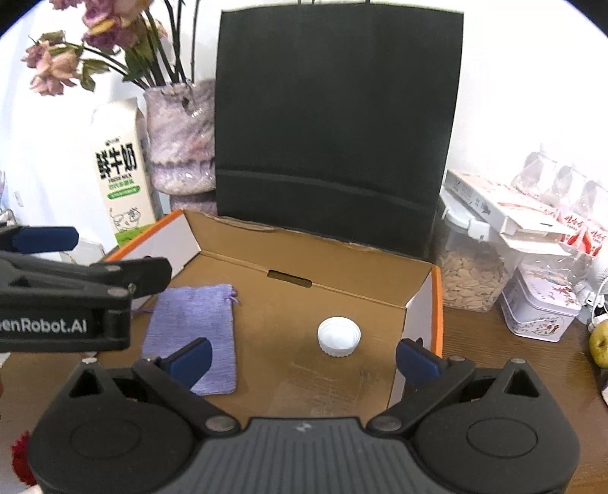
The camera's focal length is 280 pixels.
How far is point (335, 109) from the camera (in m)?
0.235
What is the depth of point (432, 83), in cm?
18.3
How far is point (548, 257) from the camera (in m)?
0.288
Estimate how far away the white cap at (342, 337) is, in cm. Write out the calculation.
Real span ≈ 4.2 cm
Edge pixels: (317, 337), (361, 337)
Apparent span = 361 - 317 = 44 px
Distance from the camera = focal length * real span / apparent span = 280 * 4.2 / 44 = 26.7 cm
